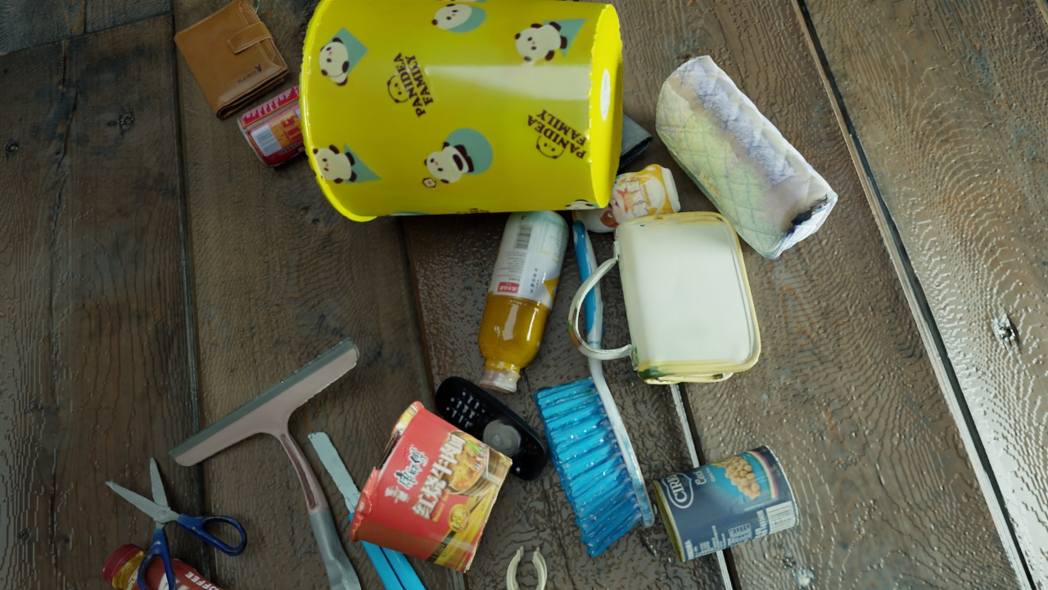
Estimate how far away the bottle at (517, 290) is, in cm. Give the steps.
Edges: (545, 210), (501, 393)
Physical size across the view ≈ 19.0 cm
Size in the image = √((545 − 501)² + (393 − 210)²) = 188 px
Focal length ≈ 750 px
Depth = focal length × physical size / size in the image = 750 × 19.0 / 188 = 75.8 cm
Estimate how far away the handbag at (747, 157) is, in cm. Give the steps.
Edges: (665, 80), (809, 235)
Physical size across the view ≈ 21.0 cm
Size in the image = √((809 − 665)² + (235 − 80)²) = 212 px
Depth = focal length × physical size / size in the image = 750 × 21.0 / 212 = 74.3 cm
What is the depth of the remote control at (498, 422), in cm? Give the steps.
Edges: (440, 384), (544, 467)
Physical size across the view ≈ 13.2 cm
Size in the image = √((544 − 440)² + (467 − 384)²) = 133 px
Depth = focal length × physical size / size in the image = 750 × 13.2 / 133 = 74.4 cm
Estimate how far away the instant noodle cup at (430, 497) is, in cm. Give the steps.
Edges: (420, 401), (363, 541)
Physical size across the view ≈ 13.9 cm
Size in the image = √((420 − 363)² + (541 − 401)²) = 151 px
Depth = focal length × physical size / size in the image = 750 × 13.9 / 151 = 69.0 cm
